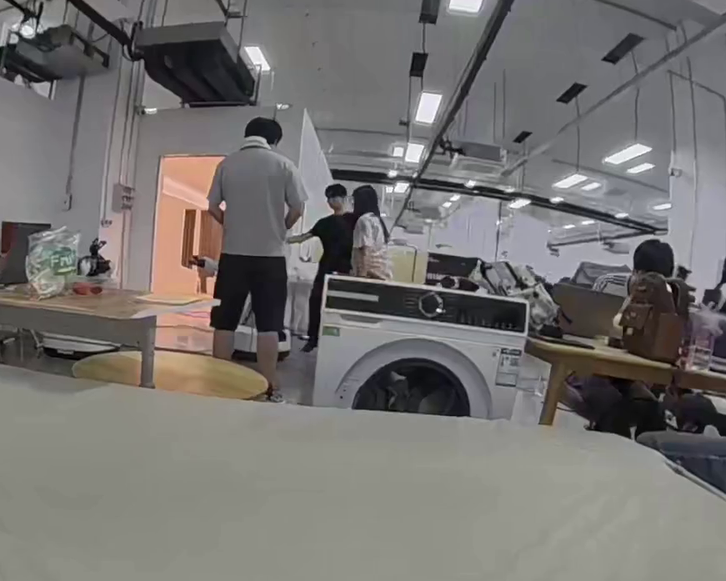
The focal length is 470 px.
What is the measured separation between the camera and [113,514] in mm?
412

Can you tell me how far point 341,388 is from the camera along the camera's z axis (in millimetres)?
1303

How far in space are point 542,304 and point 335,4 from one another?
6786 mm

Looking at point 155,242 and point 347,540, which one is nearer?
point 347,540

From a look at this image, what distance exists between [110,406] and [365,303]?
718 mm

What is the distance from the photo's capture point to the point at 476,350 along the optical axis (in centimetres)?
129.3

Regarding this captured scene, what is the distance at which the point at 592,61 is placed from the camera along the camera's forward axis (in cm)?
721.6

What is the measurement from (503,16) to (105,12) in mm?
3830

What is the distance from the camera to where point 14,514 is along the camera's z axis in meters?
0.357

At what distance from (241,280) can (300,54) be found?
6.586 metres

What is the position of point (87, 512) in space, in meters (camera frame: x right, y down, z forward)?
(-0.289, 0.228, 0.402)

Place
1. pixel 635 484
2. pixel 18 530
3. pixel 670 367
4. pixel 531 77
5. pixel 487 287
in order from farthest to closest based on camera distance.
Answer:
pixel 531 77
pixel 487 287
pixel 670 367
pixel 635 484
pixel 18 530

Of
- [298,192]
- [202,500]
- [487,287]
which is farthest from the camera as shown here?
[298,192]

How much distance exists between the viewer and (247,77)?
5.768 metres

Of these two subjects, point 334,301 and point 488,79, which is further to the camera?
point 488,79

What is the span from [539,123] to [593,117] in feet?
3.465

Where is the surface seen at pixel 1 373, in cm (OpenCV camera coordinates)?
(-84.9, 16.0, 88.5)

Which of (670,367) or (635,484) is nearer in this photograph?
(635,484)

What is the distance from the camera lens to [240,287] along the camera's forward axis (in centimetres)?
265.3

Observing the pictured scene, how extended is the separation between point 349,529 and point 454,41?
8432 mm

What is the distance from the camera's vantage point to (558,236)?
808.8 cm

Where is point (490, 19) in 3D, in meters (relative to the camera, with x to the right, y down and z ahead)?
(1.360, -2.772, 4.334)

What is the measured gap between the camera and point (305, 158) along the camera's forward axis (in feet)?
21.077
